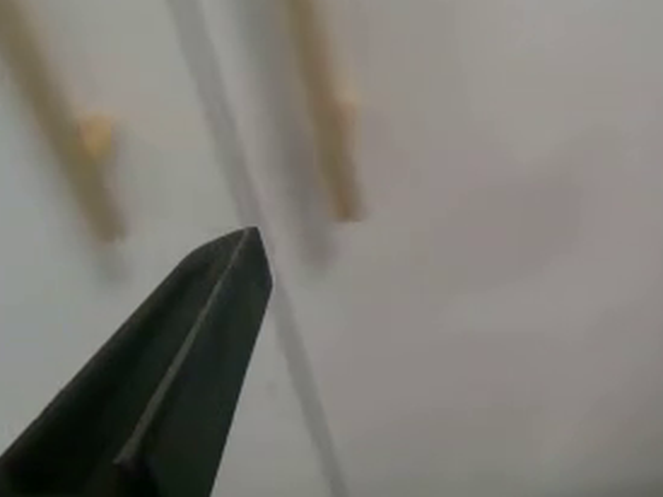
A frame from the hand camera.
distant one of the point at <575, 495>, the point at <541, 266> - the point at <575, 495>
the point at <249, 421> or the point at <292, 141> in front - the point at <292, 141>
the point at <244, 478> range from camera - 45.2 centimeters
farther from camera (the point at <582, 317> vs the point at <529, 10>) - the point at <582, 317>
